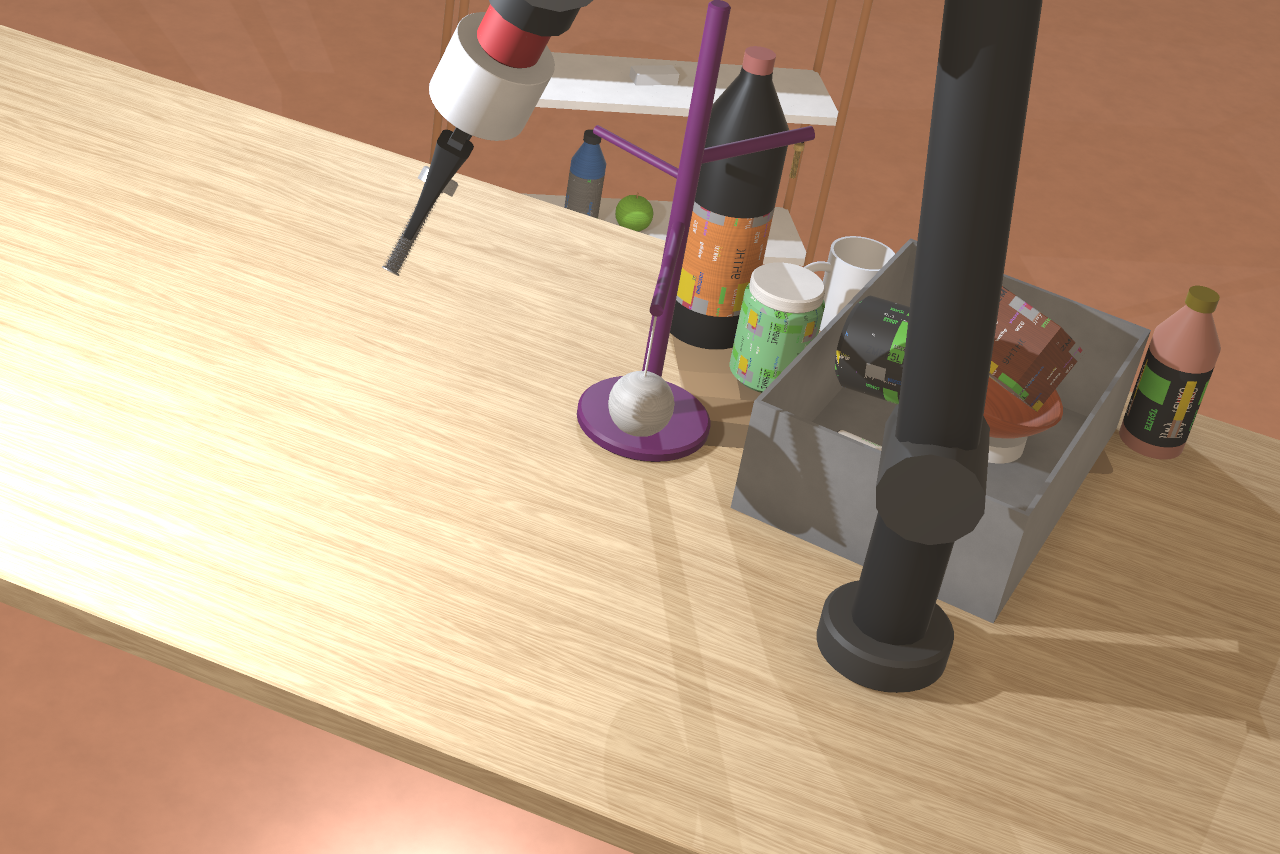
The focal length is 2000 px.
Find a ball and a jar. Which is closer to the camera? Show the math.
Ball: pixel (641, 403), depth ≈ 169.3 cm
Jar: pixel (775, 322), depth ≈ 194.7 cm
Compare the depths: 169.3 < 194.7
Answer: ball
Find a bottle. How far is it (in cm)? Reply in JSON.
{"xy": [731, 208], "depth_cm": 195.9}
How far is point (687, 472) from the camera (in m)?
1.872
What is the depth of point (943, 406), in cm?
152.3
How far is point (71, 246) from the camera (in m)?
2.031
